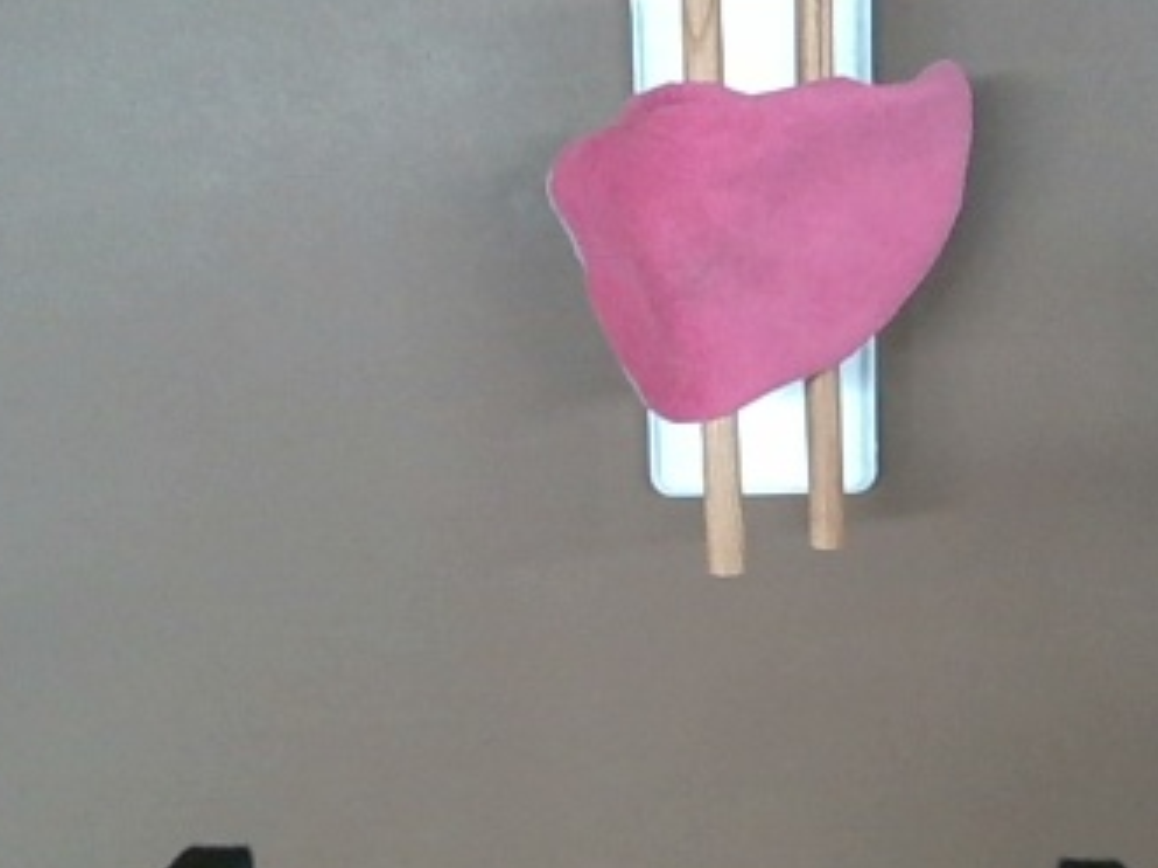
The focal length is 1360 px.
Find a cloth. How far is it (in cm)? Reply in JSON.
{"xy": [750, 232], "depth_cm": 49.3}
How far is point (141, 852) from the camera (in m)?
0.686
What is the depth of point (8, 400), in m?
0.642
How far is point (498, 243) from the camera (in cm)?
62.5
